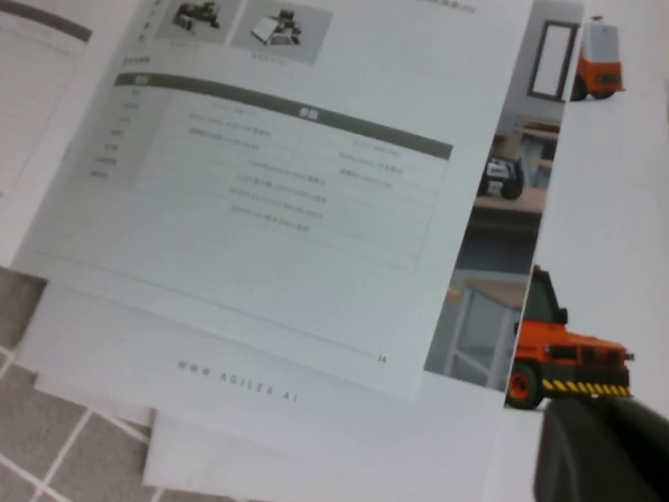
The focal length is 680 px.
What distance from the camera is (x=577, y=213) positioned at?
11.84 inches

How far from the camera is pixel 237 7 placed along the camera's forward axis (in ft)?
1.136

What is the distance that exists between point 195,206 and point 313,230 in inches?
2.19

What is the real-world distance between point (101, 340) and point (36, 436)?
53 mm

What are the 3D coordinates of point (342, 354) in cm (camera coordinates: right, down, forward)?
(0.4, 4.4, 28.6)

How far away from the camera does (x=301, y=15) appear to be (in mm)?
342

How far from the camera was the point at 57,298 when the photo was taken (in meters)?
0.310

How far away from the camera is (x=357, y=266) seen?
0.976 ft

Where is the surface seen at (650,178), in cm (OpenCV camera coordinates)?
(13.8, -3.2, 30.4)

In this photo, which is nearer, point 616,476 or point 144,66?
point 616,476

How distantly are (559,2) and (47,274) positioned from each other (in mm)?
277

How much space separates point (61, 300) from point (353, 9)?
19.7 centimetres

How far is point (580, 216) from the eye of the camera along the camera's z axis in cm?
30.0

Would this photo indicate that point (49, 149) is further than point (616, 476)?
Yes

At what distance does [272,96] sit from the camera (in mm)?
326

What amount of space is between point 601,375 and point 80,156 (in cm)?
25.7

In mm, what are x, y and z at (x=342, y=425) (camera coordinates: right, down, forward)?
(3, 72, 278)

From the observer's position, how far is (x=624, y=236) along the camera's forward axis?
295 millimetres

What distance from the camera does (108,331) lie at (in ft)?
0.983

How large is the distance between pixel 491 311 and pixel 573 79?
0.396 ft
